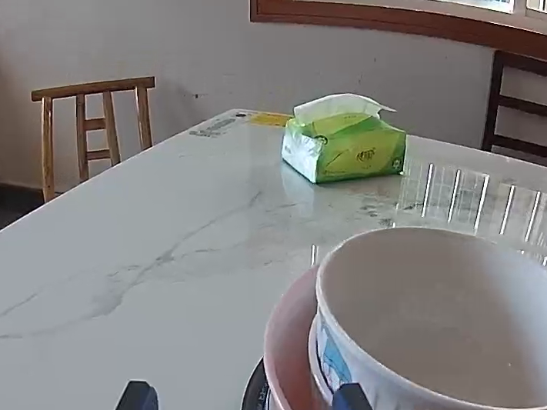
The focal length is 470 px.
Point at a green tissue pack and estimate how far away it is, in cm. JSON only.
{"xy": [338, 136], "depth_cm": 53.5}
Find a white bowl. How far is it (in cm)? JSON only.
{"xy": [475, 355], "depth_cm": 18.0}
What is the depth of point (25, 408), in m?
0.268
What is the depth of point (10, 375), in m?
0.292
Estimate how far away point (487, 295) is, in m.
0.187
